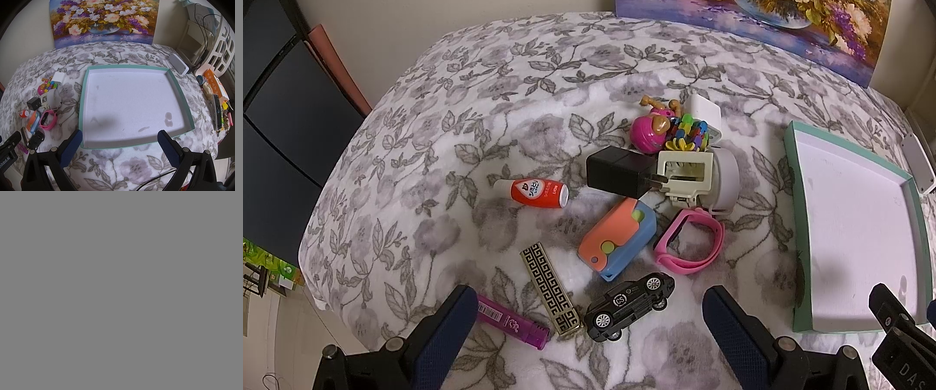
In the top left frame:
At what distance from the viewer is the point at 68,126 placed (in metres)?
0.20

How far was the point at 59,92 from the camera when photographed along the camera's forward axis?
0.786 ft

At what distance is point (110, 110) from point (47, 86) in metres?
0.21

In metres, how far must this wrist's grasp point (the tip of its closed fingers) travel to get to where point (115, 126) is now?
0.08

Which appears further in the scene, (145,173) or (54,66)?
(54,66)

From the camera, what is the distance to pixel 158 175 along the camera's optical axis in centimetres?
14.8

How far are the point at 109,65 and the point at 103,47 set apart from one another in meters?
0.19

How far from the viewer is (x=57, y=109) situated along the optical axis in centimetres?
20.5

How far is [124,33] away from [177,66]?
1.037 feet

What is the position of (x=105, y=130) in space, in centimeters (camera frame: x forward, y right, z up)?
(19.8, -3.0, -6.0)

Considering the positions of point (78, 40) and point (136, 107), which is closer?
point (136, 107)

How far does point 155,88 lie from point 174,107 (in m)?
0.08

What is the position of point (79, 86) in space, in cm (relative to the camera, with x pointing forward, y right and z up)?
(25.4, -12.3, 5.4)

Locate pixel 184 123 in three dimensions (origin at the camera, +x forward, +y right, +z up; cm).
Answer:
(21.4, 19.6, -6.0)

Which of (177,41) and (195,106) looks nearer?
(195,106)

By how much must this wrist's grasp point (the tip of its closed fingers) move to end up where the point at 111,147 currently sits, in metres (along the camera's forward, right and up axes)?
(0.050, -0.018, -0.058)

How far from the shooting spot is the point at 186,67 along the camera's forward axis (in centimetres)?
28.0

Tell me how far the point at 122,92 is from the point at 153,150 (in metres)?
0.17

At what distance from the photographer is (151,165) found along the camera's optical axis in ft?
0.53

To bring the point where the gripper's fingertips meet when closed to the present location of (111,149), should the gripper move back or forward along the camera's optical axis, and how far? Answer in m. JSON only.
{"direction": "forward", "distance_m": 0.050}

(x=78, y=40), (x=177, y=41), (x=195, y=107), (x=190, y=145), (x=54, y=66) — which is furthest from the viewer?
(x=177, y=41)

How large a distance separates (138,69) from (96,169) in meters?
0.31

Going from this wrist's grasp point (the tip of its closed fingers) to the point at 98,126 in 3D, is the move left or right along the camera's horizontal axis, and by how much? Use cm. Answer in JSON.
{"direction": "left", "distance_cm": 5.0}

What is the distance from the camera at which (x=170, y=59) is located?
1.150 ft

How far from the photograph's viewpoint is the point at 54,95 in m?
0.19

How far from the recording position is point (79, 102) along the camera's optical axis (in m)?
0.23

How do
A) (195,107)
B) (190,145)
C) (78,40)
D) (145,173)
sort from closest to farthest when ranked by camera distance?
(145,173)
(190,145)
(195,107)
(78,40)
